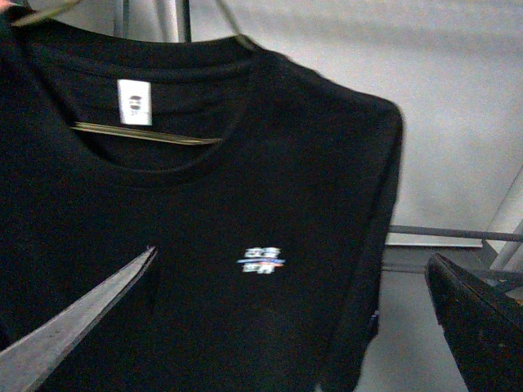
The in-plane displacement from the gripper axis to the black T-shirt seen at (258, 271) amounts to 1.2 cm to the left and 14.9 cm down.
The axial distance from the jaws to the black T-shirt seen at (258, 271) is 15.9 cm.
